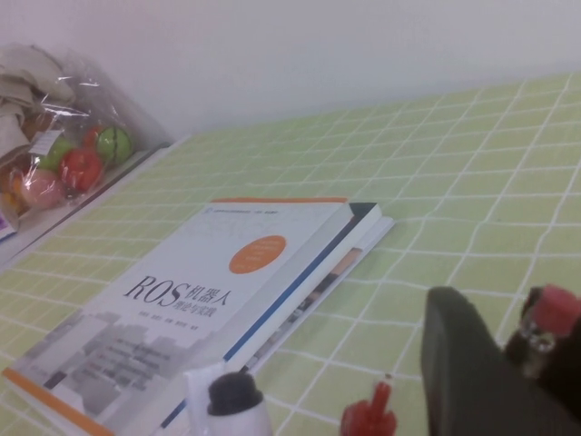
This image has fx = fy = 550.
Nearer to camera: the spot at pixel (119, 45), or the spot at pixel (295, 194)?
The spot at pixel (295, 194)
Tell me if the spot at pixel (292, 295) is beyond 19 centimetres from the camera. Reply YES or NO.
YES
Which has the lower depth value, the spot at pixel (418, 299) or the spot at pixel (242, 213)?
The spot at pixel (418, 299)
